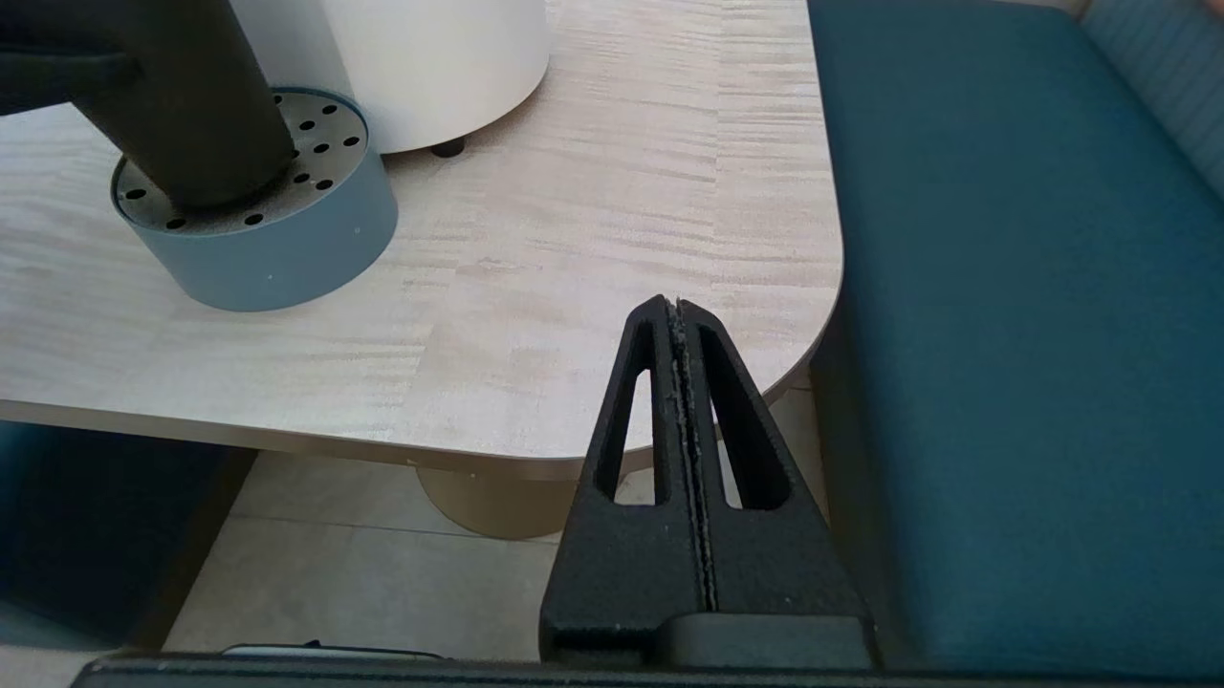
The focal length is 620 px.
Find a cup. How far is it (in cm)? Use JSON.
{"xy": [183, 115], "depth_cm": 24.1}
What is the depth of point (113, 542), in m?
0.784
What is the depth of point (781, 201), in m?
0.357
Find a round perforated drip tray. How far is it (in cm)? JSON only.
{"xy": [288, 240], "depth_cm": 28.1}
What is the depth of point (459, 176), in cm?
36.8
